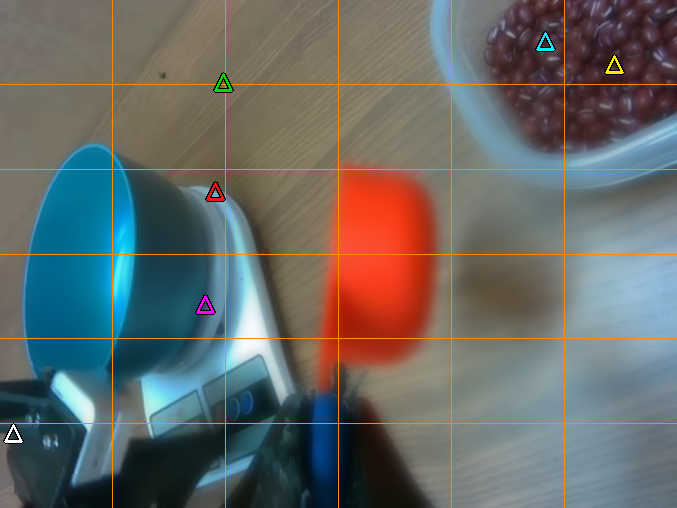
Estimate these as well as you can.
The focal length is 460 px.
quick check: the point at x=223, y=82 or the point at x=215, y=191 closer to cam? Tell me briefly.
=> The point at x=215, y=191.
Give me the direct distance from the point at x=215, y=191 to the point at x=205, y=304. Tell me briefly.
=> Just about 93 millimeters.
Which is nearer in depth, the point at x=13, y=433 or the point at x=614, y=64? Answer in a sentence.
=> It looks like the point at x=614, y=64 is nearer.
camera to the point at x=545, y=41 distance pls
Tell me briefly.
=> Close to 186 millimeters.
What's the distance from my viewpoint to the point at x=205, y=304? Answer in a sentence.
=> Its depth is about 308 millimeters.
